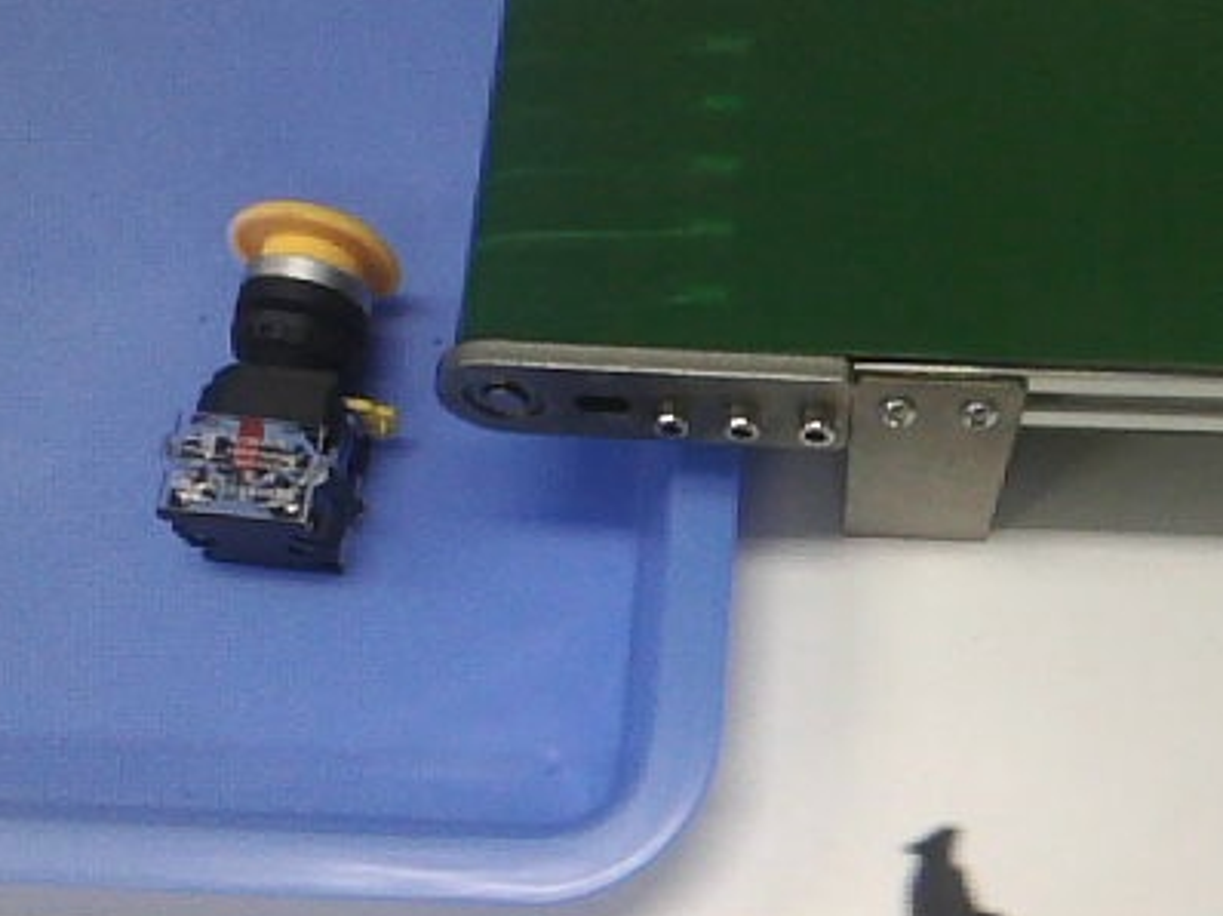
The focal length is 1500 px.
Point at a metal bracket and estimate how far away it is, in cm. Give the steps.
Location: (929, 428)
Edge pixels: (848, 448), (1008, 459)
Size in the image = √((1008 − 848)² + (459 − 448)²) = 160 px
Actual size ≈ 3.3 cm
Depth = focal length × actual size / size in the image = 1500 × 3.3 / 160 = 30.9 cm
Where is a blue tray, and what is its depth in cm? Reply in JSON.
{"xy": [29, 690], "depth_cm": 33.8}
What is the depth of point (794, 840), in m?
0.323
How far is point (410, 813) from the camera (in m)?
0.327
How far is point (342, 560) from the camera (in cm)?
34.3
